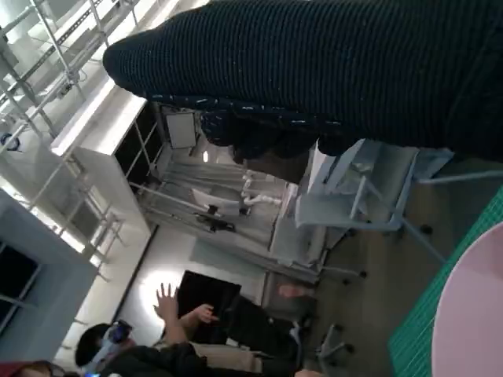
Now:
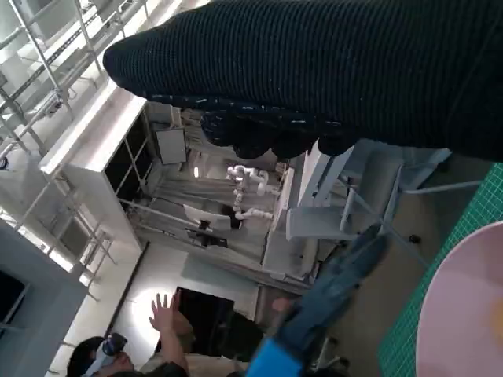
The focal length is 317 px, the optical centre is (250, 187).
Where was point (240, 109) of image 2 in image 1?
on the gripper
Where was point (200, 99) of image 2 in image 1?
on the gripper
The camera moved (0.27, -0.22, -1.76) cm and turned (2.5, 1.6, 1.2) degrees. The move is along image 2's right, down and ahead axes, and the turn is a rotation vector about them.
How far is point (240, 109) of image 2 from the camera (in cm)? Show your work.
Match in image 1: it moves with the camera, so can't triangulate
Depth ≈ 9.4 cm
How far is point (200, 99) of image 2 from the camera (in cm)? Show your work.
Match in image 1: it moves with the camera, so can't triangulate
Depth ≈ 9.4 cm
